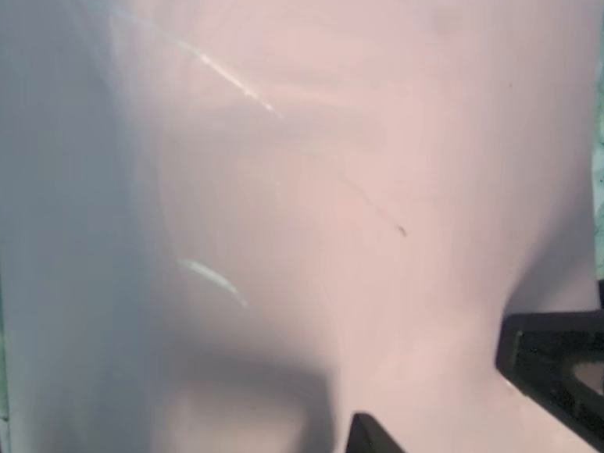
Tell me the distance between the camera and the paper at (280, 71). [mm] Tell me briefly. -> 85 mm, roughly.
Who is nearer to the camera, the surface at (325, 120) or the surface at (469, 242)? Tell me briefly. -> The surface at (325, 120), I think.
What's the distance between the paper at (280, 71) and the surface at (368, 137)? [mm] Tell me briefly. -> Best guess: 24 mm.
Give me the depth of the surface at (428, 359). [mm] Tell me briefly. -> Maybe 124 mm.
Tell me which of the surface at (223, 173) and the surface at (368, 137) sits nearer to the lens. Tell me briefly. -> The surface at (223, 173) is in front.
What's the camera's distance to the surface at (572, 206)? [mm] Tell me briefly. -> The surface at (572, 206) sits about 154 mm away.
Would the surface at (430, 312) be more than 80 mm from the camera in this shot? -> Yes.
